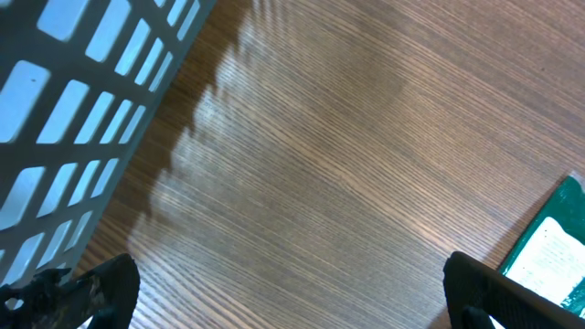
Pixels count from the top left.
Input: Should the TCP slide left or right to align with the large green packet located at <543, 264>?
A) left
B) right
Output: B
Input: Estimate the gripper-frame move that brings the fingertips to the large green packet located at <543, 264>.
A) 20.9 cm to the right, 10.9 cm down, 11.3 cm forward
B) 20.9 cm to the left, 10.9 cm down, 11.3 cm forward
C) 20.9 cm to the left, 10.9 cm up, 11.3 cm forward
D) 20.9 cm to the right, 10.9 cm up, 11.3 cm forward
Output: A
